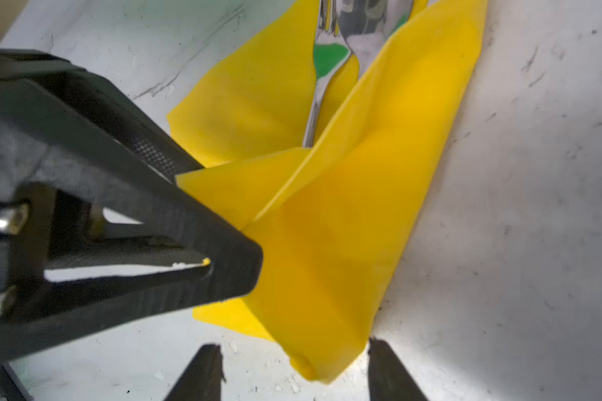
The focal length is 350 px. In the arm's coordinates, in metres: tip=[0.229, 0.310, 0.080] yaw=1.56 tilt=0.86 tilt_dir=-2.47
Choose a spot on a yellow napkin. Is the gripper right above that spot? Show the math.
Yellow napkin: pixel (245, 128)
Spot straight below the gripper: (361, 318)
Error right in the picture ≈ -0.068 m
Error up in the picture ≈ 0.083 m
Picture right, in the arm's axes = (cos(yaw), sin(yaw)) = (cos(1.56), sin(1.56)) = (0.011, 1.000)
Picture up, in the arm's axes = (-sin(yaw), cos(yaw)) = (-1.000, 0.011)
Move = error right · picture right + error up · picture up = -0.068 · (0.011, 1.000) + 0.083 · (-1.000, 0.011) = (-0.084, -0.067) m
Target = tip + move = (0.229, 0.310) + (-0.084, -0.067) = (0.145, 0.243) m
Length of the move = √((-0.084)² + (-0.067)²) = 0.107 m
Lined up (within 0.02 m)? 0.107 ≥ 0.02, so no
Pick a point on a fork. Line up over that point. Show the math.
Fork: pixel (331, 51)
Spot straight below the gripper: (361, 318)
Error right in the picture ≈ -0.014 m
Error up in the picture ≈ 0.111 m
Picture right, in the arm's axes = (cos(yaw), sin(yaw)) = (cos(1.56), sin(1.56)) = (0.011, 1.000)
Picture up, in the arm's axes = (-sin(yaw), cos(yaw)) = (-1.000, 0.011)
Move = error right · picture right + error up · picture up = -0.014 · (0.011, 1.000) + 0.111 · (-1.000, 0.011) = (-0.111, -0.013) m
Target = tip + move = (0.229, 0.310) + (-0.111, -0.013) = (0.118, 0.297) m
Length of the move = √((-0.111)² + (-0.013)²) = 0.112 m
Lined up already (within 0.02 m)? 0.112 ≥ 0.02, so no
